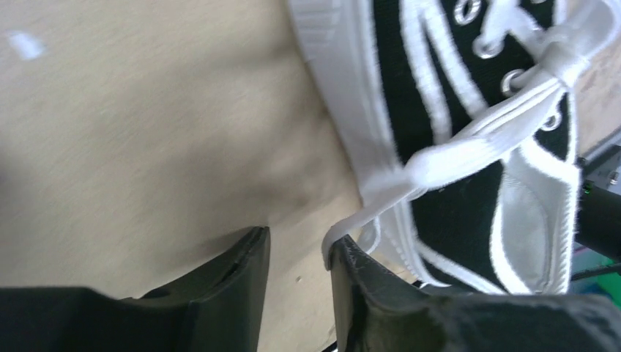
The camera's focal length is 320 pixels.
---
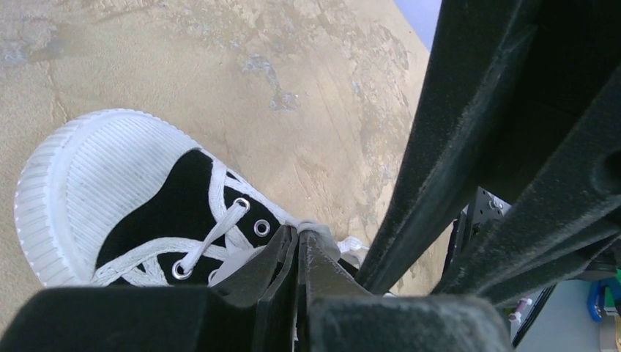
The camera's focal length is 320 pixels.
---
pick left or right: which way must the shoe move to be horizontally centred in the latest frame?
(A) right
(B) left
(A)
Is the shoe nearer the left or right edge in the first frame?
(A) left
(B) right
(B)
